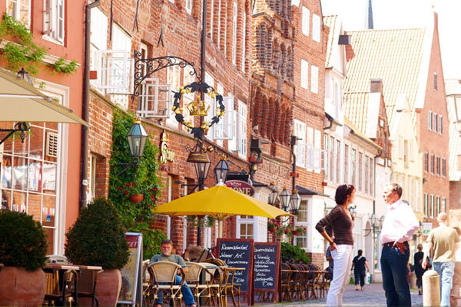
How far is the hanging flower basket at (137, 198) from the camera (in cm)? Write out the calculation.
Endpoints: (129, 198), (143, 198)
Physical size ~ 26.4 cm
Apparent size = 143 - 129 = 14 px
Focal length ~ 1030 px
Distance from the camera = focal length * physical size / apparent size = 1030 * 26.4 / 14 = 1942.3 cm
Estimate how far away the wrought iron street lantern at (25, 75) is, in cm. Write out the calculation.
Endpoints: (19, 70), (33, 85)
Physical size ~ 28.6 cm
Apparent size = sqrt((33 - 19)**2 + (85 - 70)**2) = 21 px
Distance from the camera = focal length * physical size / apparent size = 1030 * 28.6 / 21 = 1402.8 cm
